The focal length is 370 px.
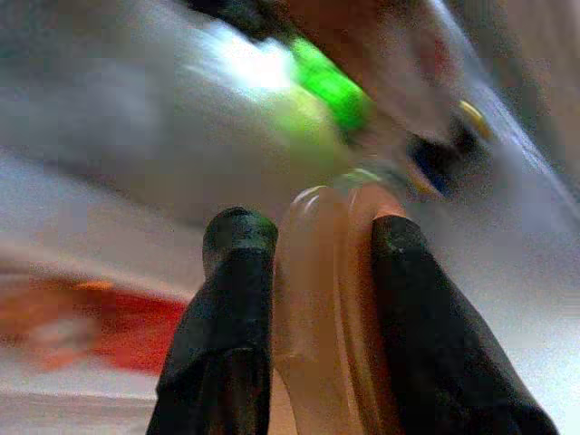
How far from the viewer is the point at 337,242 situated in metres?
0.081

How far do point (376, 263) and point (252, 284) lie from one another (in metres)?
0.027

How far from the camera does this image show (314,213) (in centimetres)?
9.0

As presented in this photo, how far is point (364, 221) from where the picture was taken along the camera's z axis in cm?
8.9

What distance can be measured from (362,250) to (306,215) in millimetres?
17

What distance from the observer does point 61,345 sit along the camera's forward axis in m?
0.269

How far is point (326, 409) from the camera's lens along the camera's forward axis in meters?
0.063

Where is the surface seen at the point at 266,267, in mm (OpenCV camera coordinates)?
(-5, 10, 71)

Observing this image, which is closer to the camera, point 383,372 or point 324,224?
point 383,372

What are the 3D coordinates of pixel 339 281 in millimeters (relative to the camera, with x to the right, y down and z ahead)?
(9, 13, 73)

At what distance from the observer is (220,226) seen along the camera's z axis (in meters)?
0.085

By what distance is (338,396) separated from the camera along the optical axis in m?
0.062

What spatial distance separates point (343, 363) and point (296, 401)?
1.1 centimetres

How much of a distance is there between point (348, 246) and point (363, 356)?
0.024m

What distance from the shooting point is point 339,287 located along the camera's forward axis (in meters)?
0.072

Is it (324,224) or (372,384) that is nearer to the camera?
(372,384)

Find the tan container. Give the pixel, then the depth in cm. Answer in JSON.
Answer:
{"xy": [325, 299], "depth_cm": 7.2}
